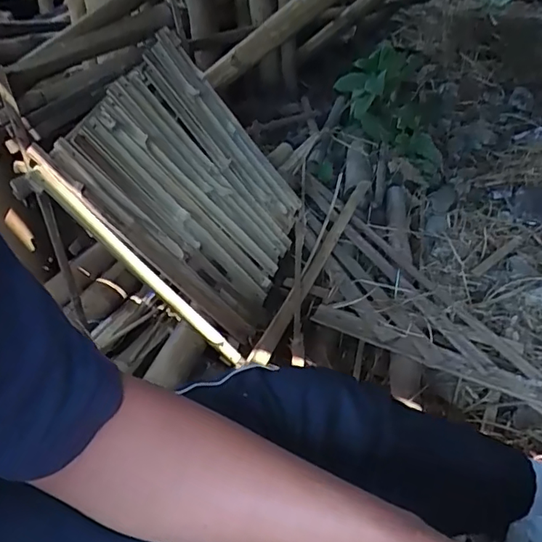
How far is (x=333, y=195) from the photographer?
4.296ft

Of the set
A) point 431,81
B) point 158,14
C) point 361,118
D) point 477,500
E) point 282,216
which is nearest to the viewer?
point 477,500

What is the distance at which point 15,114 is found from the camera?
2.586ft

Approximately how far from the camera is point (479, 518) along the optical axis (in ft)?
1.51

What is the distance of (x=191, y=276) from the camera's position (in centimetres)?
98.1

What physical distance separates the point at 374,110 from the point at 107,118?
2.525ft

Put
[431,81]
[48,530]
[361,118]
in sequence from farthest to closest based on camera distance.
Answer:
[431,81]
[361,118]
[48,530]

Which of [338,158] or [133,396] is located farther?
[338,158]

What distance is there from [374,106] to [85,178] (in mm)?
853

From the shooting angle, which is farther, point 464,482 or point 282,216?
point 282,216

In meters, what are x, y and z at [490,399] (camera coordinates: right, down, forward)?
(0.378, 0.222, 0.914)

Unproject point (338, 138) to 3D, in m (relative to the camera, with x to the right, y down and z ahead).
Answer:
(0.201, -0.392, 1.572)

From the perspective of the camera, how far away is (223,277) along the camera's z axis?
1051 mm

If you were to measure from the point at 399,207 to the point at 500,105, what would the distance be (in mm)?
779

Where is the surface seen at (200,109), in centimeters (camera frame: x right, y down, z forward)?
(-14.1, -32.5, 107.0)

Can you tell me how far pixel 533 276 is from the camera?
1.18 m

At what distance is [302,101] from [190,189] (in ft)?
3.29

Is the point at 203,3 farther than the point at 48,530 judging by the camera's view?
Yes

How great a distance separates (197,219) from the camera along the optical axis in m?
1.02

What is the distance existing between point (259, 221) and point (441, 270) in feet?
1.43

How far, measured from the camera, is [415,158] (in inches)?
57.07

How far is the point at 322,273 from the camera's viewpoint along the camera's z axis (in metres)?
1.14

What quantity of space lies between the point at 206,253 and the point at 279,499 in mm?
713
